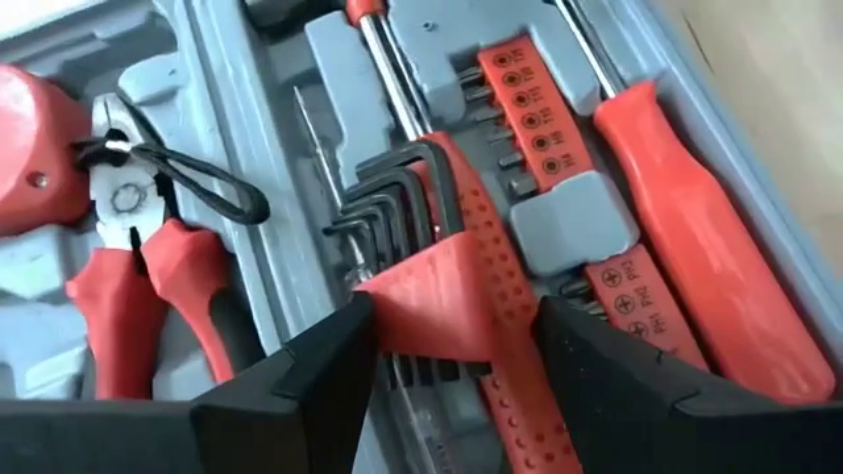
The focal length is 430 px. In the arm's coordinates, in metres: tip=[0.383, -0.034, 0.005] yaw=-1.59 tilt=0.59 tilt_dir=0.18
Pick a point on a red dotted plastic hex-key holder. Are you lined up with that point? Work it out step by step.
Red dotted plastic hex-key holder: pixel (453, 296)
Going straight down, the gripper lands at: (464, 316)
Error right in the image ≈ -0.001 m
Error up in the image ≈ 0.003 m
Image right, in the arm's axes = (cos(yaw), sin(yaw)) = (cos(-1.59), sin(-1.59)) = (-0.019, -1.000)
Image up, in the arm's axes = (-sin(yaw), cos(yaw)) = (1.000, -0.019)
Move = error right · image right + error up · image up = -0.001 · (-0.019, -1.000) + 0.003 · (1.000, -0.019) = (0.003, 0.001) m
Target = tip + move = (0.383, -0.034) + (0.003, 0.001) = (0.386, -0.033) m
Distance to move = √(0.003² + 0.001²) = 0.003 m
Lined up (within 0.02 m)? 0.003 < 0.02, so yes
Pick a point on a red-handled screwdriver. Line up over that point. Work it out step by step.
Red-handled screwdriver: pixel (692, 244)
Going straight down, the gripper lands at: (464, 316)
Error right in the image ≈ 0.057 m
Error up in the image ≈ 0.016 m
Image right, in the arm's axes = (cos(yaw), sin(yaw)) = (cos(-1.59), sin(-1.59)) = (-0.019, -1.000)
Image up, in the arm's axes = (-sin(yaw), cos(yaw)) = (1.000, -0.019)
Move = error right · image right + error up · image up = 0.057 · (-0.019, -1.000) + 0.016 · (1.000, -0.019) = (0.015, -0.057) m
Target = tip + move = (0.383, -0.034) + (0.015, -0.057) = (0.398, -0.091) m
Distance to move = √(0.015² + (-0.057)²) = 0.059 m
Lined up to begin with (within 0.02 m)? 0.059 ≥ 0.02, so no
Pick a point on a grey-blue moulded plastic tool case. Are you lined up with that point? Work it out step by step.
Grey-blue moulded plastic tool case: pixel (282, 215)
Going straight down, the gripper lands at: (464, 316)
Error right in the image ≈ -0.050 m
Error up in the image ≈ 0.028 m
Image right, in the arm's axes = (cos(yaw), sin(yaw)) = (cos(-1.59), sin(-1.59)) = (-0.019, -1.000)
Image up, in the arm's axes = (-sin(yaw), cos(yaw)) = (1.000, -0.019)
Move = error right · image right + error up · image up = -0.050 · (-0.019, -1.000) + 0.028 · (1.000, -0.019) = (0.029, 0.049) m
Target = tip + move = (0.383, -0.034) + (0.029, 0.049) = (0.412, 0.015) m
Distance to move = √(0.029² + 0.049²) = 0.057 m
Lined up (within 0.02 m)? 0.057 ≥ 0.02, so no
